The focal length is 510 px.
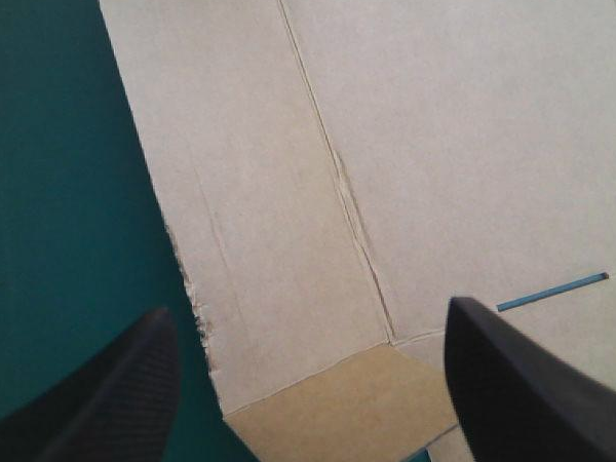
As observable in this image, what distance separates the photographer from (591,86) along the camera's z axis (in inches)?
10.94

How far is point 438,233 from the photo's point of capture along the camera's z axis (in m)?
0.283

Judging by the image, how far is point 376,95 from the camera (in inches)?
11.37

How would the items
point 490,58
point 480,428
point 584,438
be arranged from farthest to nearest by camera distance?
point 490,58, point 480,428, point 584,438

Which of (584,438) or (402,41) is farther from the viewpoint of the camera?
(402,41)

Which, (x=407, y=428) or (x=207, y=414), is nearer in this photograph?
(x=407, y=428)

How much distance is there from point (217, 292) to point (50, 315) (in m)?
0.122

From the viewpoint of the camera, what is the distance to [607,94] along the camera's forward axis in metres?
0.277

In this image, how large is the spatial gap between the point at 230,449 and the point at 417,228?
162 mm

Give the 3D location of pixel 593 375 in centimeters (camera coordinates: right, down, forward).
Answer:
(15.0, 7.6, 27.5)

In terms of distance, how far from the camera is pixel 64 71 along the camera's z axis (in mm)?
307

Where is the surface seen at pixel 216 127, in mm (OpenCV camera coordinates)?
(-50, -56, 272)

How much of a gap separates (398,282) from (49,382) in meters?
0.211

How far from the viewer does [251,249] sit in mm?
262

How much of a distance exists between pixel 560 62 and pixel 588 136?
0.044 m

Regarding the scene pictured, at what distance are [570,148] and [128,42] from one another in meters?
0.245

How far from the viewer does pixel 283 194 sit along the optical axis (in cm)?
28.5

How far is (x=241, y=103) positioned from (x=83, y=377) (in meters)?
0.225

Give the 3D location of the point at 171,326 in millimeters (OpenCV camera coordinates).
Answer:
(-31, 22, 116)

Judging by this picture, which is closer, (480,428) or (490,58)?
(480,428)

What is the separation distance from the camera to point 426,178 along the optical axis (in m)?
0.285

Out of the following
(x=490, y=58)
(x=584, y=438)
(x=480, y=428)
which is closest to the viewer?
(x=584, y=438)

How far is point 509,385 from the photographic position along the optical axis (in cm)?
8.8
